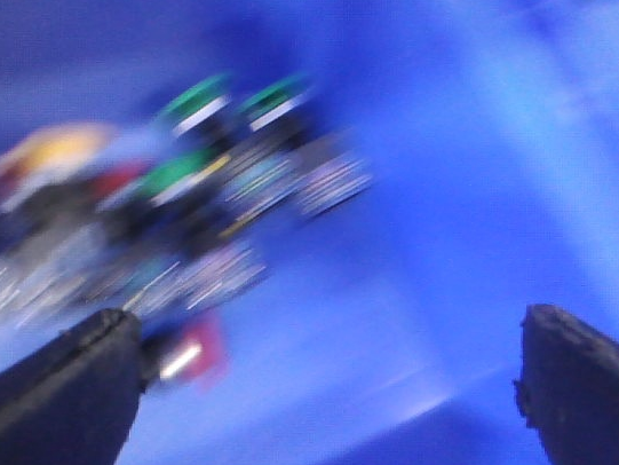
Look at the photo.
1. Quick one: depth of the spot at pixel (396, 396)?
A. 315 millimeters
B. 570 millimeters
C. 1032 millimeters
A
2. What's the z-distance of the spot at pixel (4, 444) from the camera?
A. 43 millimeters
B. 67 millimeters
B
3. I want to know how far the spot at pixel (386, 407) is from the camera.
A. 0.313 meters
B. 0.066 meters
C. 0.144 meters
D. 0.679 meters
A
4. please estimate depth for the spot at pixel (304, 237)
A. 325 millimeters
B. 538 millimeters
A
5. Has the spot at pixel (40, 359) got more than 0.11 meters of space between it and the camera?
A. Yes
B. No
B
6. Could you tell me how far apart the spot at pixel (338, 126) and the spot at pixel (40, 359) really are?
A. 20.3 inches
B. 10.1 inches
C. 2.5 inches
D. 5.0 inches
B
